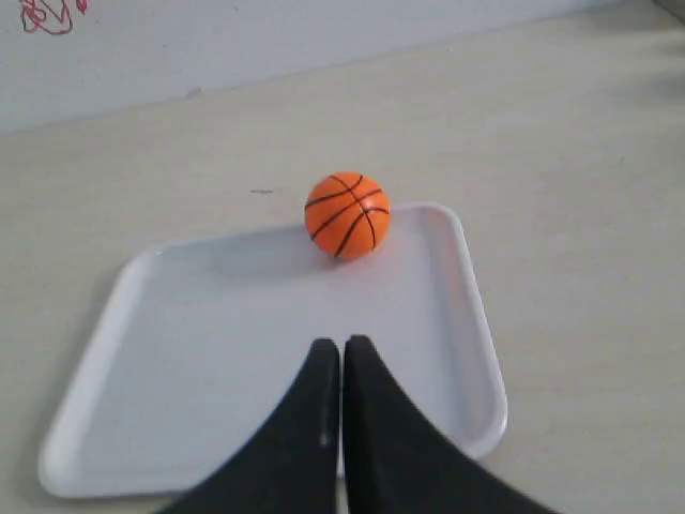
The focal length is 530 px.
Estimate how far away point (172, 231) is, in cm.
46.2
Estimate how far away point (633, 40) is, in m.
0.553
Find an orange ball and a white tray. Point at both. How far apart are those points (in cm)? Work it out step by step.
Orange ball: pixel (345, 214), depth: about 35.6 cm
White tray: pixel (204, 354), depth: about 34.8 cm
Offset across the image: about 13.1 cm
Depth offset = 35.6 - 34.8 = 0.8 cm
Straight-line distance = sqrt(offset across the image^2 + depth offset^2) = sqrt(13.1^2 + 0.8^2) = 13.1 cm
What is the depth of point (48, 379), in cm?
36.1
